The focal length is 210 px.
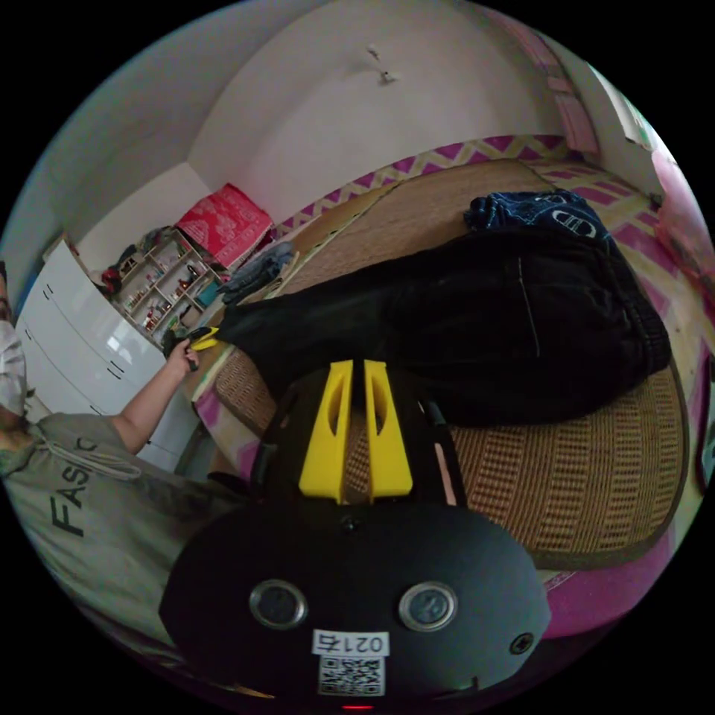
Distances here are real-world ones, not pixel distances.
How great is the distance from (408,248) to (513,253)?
275mm

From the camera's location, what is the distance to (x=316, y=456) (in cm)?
6.7

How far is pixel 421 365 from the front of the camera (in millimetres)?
218

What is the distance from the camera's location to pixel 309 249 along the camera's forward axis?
2.971ft

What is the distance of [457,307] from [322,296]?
296 mm

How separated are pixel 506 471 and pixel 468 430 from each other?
53 millimetres

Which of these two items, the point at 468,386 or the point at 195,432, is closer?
the point at 468,386

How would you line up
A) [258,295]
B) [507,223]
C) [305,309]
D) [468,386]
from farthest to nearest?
[258,295] > [305,309] > [507,223] > [468,386]

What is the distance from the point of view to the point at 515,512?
112 millimetres

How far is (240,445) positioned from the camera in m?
0.32

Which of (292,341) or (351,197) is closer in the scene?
(292,341)

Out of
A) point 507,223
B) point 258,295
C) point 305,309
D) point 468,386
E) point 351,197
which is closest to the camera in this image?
point 468,386

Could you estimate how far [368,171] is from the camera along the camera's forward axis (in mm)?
1355

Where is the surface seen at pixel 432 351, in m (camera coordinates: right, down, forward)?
(0.078, -0.011, 0.218)

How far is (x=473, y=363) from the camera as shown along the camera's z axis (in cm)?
18.4

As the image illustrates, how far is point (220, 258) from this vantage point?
75.24 inches

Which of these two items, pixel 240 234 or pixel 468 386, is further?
pixel 240 234

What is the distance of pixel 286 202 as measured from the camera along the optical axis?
1.88m

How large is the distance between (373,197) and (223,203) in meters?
2.02

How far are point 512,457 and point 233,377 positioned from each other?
54.0cm

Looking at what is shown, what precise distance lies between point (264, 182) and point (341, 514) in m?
2.87

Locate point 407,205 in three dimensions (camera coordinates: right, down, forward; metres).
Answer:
(0.196, -0.639, 0.713)

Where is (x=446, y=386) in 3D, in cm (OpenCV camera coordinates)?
(8.2, 2.3, 18.9)
